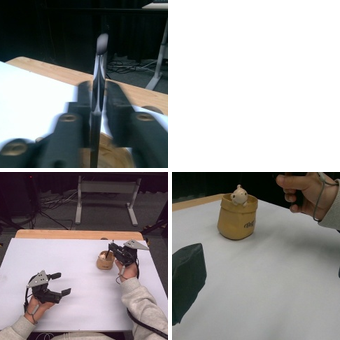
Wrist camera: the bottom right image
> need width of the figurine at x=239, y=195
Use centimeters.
2.8 centimeters wide.
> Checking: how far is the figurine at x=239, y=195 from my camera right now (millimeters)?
Its depth is about 266 millimeters.
